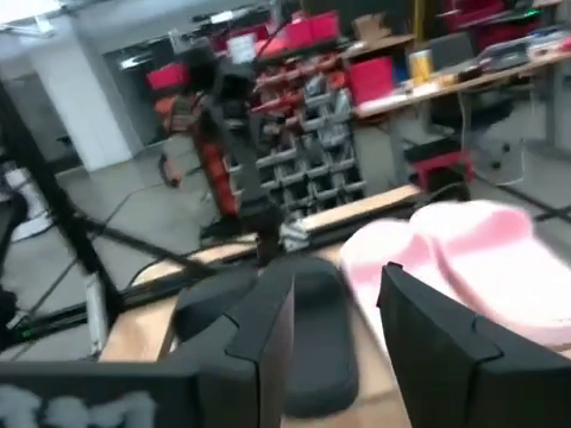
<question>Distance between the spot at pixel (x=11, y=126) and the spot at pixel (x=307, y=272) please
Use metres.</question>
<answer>It comes to 0.619 metres.</answer>
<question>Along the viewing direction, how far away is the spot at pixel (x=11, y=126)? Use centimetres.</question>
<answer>68.8 centimetres, roughly.</answer>
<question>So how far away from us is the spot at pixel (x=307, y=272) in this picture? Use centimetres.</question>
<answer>39.6 centimetres, roughly.</answer>
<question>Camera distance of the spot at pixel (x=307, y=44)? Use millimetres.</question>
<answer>Close to 2203 millimetres.</answer>
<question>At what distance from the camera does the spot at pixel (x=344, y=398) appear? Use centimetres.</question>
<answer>Roughly 30.3 centimetres.</answer>
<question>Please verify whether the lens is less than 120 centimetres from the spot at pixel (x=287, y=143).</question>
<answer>no</answer>
